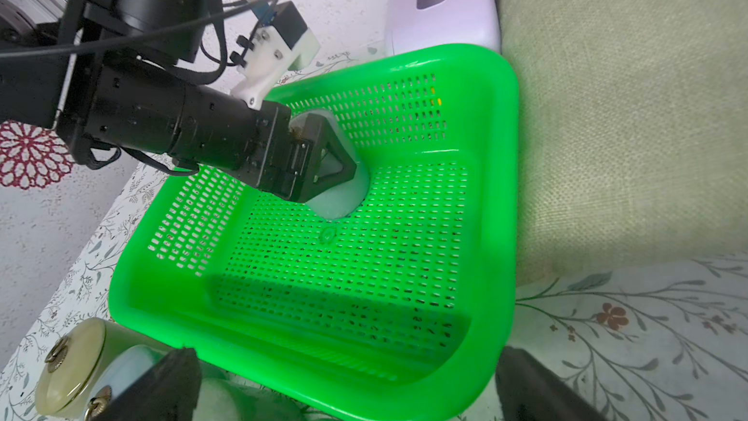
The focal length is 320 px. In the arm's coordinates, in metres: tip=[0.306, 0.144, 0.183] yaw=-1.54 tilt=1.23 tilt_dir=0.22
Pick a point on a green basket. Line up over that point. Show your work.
Green basket: at (359, 310)
Spot straight below the gripper: (428, 411)
Error right in the picture ~ -0.080 m
Error up in the picture ~ 0.090 m
Picture right, in the arm's axes = (cos(yaw), sin(yaw)) = (cos(-1.54), sin(-1.54)) = (0.031, -1.000)
Picture up, in the arm's axes = (-sin(yaw), cos(yaw)) = (1.000, 0.031)
Move = error right * picture right + error up * picture up = -0.080 * (0.031, -1.000) + 0.090 * (1.000, 0.031) = (0.088, 0.083) m
Goal = tip + move = (0.306, 0.144) + (0.088, 0.083) = (0.394, 0.227) m
Length of the move = sqrt(0.088**2 + 0.083**2) = 0.121 m
Lined up before the move (within 0.02 m)? 0.121 >= 0.02, so no
